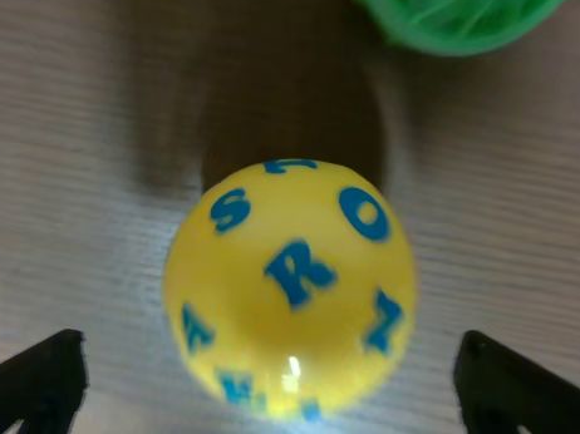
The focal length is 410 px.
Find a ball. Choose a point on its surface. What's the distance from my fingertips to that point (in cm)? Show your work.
Where the fingertips would meet: pixel (260, 352), depth ≈ 9.5 cm
Ball: pixel (290, 287), depth ≈ 7.8 cm
Ahead = object depth - fingertip depth = 7.8 - 9.5 = -1.7 cm
Right of the fingertips ≈ 0.6 cm
Down from the fingertips ≈ -1.8 cm
Distance = sqrt(ahead^2 + right^2 + down^2) = sqrt((-1.7)^2 + 0.6^2 + (-1.8)^2) = 2.5 cm
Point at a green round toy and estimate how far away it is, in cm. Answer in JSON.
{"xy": [452, 19], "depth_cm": 9.5}
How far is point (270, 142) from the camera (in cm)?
13.0
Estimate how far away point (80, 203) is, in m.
0.139
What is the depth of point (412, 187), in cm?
13.4
